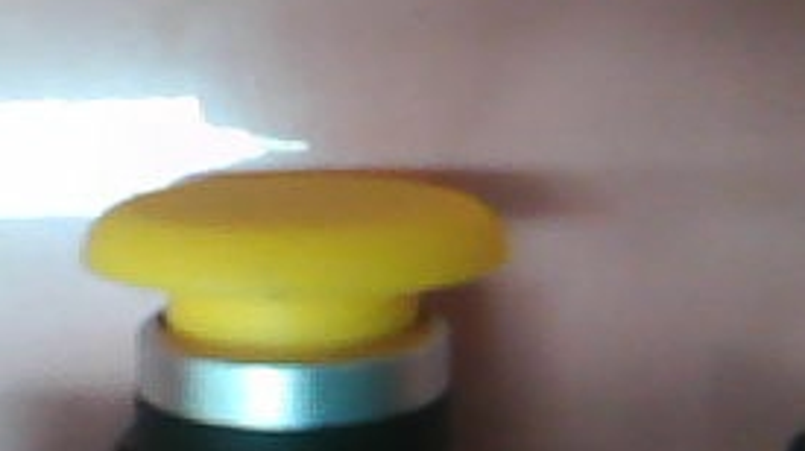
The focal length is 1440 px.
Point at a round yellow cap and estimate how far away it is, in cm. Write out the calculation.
Pixel: (282, 267)
Edge pixels: (89, 266), (499, 266)
Size in pixels = 499 - 89 = 410 px
True size ≈ 3.7 cm
Distance = focal length × true size / size in pixels = 1440 × 3.7 / 410 = 13.0 cm
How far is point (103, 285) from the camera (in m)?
0.157
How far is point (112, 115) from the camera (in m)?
0.155
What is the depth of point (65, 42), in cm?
15.5
